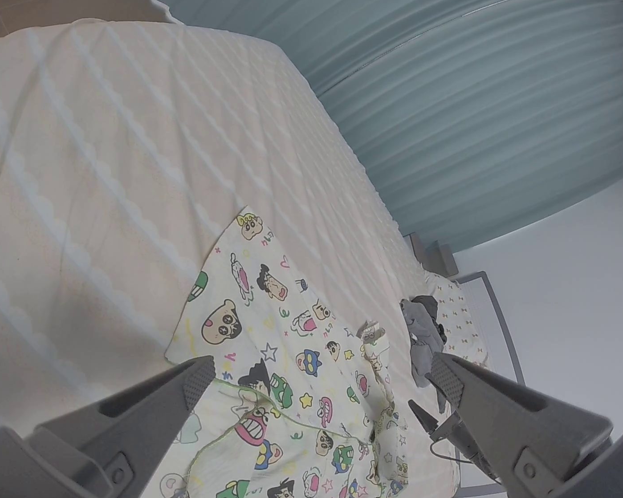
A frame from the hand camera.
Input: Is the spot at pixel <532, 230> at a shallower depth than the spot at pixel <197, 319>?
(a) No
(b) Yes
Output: a
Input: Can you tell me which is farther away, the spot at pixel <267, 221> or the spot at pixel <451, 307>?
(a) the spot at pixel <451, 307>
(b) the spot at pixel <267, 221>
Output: a
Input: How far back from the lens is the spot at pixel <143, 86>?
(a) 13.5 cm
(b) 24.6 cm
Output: b
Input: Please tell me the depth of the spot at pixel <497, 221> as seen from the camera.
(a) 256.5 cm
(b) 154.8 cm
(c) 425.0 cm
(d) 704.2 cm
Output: b
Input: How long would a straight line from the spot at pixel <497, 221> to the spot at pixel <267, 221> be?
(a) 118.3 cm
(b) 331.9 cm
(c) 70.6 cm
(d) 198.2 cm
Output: d
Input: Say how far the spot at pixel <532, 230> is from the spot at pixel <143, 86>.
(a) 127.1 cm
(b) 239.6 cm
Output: b
